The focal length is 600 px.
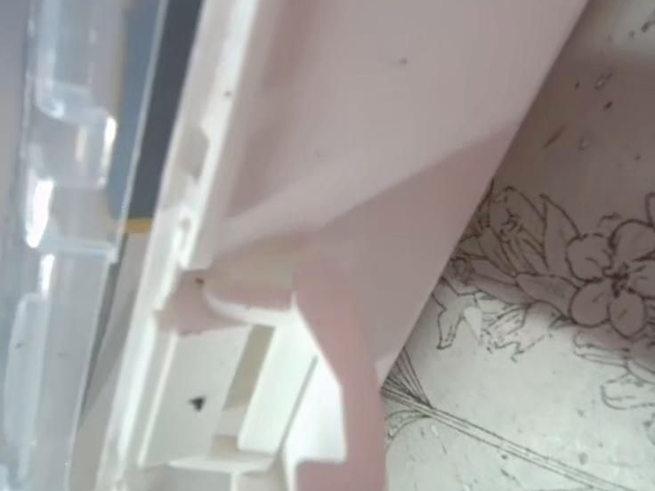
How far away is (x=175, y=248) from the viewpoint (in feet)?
0.268

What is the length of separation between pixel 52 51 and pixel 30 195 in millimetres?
20

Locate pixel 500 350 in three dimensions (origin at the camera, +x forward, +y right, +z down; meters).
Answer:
(0.149, 0.041, 0.024)

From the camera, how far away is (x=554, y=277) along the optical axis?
0.450 feet

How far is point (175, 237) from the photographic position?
0.081 metres

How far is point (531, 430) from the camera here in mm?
144

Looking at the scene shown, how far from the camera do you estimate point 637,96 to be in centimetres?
12.2

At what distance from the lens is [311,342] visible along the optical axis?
0.085 metres

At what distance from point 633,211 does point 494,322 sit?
40 millimetres

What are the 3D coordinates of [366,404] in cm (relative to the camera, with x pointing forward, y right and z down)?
(8.2, 0.5, 2.0)

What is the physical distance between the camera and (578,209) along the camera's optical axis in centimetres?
13.2

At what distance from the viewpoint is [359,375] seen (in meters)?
0.083

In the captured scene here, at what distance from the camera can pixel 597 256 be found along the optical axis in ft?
0.426

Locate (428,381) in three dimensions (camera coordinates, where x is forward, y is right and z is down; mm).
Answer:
(166, 26, 34)
